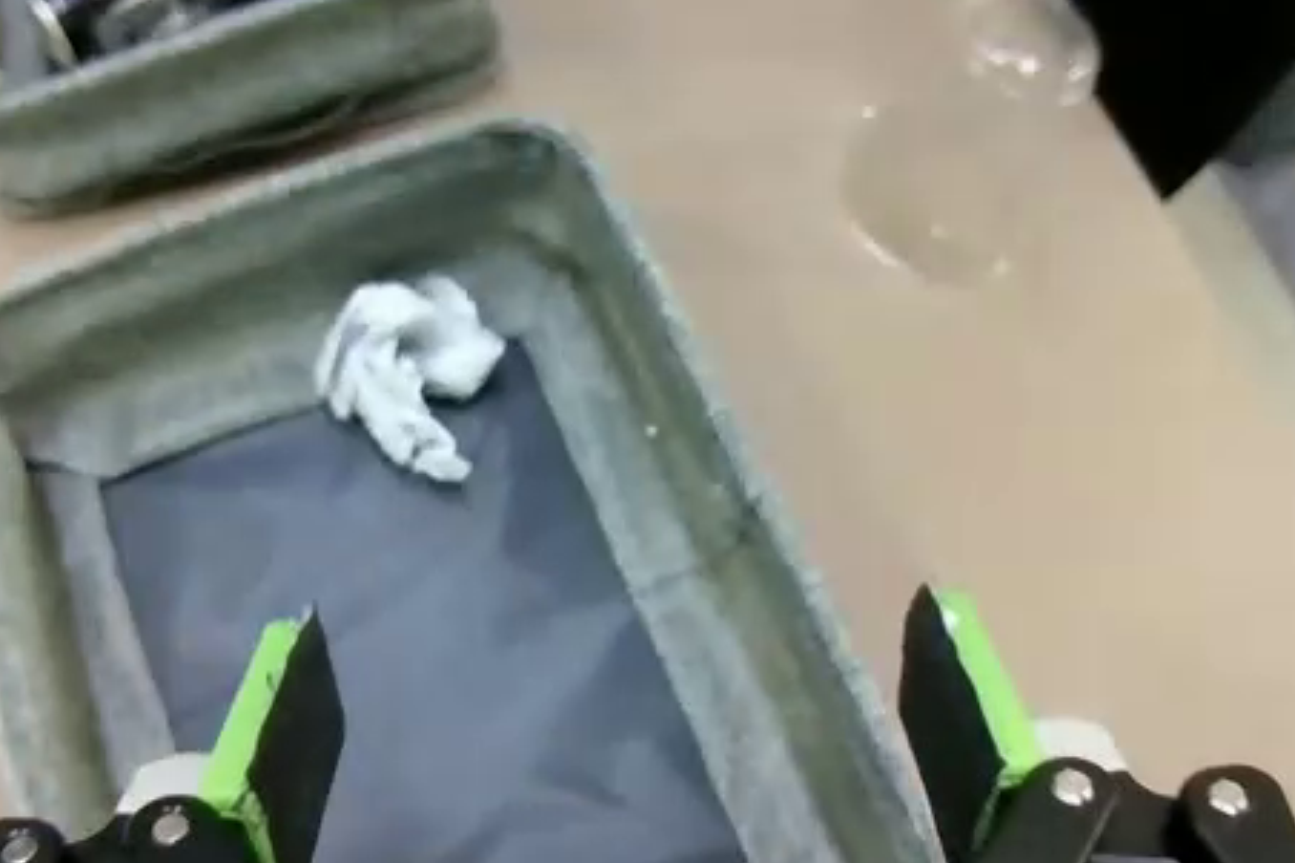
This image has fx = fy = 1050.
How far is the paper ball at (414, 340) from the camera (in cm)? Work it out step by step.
Physical span ≈ 6.4 cm
Edge pixels: (382, 451), (434, 275)
Span in the image = √((434 − 382)² + (451 − 275)²) = 184 px
Depth = focal length × physical span ÷ span in the image = 1050 × 6.4 ÷ 184 = 36.5 cm
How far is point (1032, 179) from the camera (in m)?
0.440
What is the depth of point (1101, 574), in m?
0.364
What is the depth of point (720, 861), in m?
0.310
